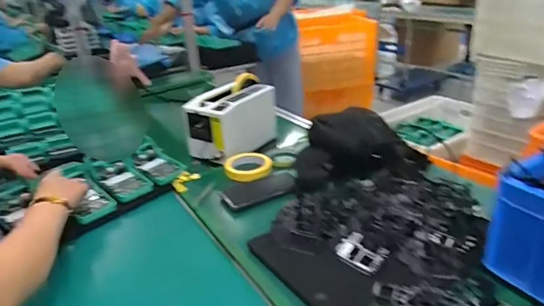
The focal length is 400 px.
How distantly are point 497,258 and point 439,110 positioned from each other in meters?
2.13

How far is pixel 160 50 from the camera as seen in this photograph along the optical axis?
6.197 feet

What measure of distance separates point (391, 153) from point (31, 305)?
66.8 centimetres

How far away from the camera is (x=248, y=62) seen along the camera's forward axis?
214.4 centimetres

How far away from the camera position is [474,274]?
0.56m

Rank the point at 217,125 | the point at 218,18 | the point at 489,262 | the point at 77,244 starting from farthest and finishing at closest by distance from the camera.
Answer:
the point at 218,18, the point at 217,125, the point at 77,244, the point at 489,262

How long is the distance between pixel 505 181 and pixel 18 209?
33.37 inches

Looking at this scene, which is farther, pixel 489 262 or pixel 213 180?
pixel 213 180

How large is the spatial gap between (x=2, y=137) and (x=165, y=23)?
5.374 feet

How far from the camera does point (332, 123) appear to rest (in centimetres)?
87.5

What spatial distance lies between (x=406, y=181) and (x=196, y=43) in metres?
1.82

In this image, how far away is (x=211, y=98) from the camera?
1.02 meters

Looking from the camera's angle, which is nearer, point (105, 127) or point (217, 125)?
point (217, 125)

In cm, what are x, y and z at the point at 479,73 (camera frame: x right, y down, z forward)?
(83.6, -32.1, 159.3)

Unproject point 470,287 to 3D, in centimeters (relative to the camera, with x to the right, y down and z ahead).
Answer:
(27.3, 18.4, 54.4)

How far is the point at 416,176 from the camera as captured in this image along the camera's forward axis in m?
0.73

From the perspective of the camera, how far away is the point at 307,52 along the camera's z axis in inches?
101.71

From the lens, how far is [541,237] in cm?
48.4

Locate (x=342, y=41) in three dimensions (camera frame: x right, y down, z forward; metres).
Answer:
(0.471, -0.748, 2.645)

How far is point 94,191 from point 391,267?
0.61 metres

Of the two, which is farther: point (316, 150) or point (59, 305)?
point (316, 150)

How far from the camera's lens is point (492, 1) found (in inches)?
59.50

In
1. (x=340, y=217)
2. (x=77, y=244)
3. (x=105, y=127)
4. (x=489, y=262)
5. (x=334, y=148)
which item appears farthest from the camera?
(x=105, y=127)
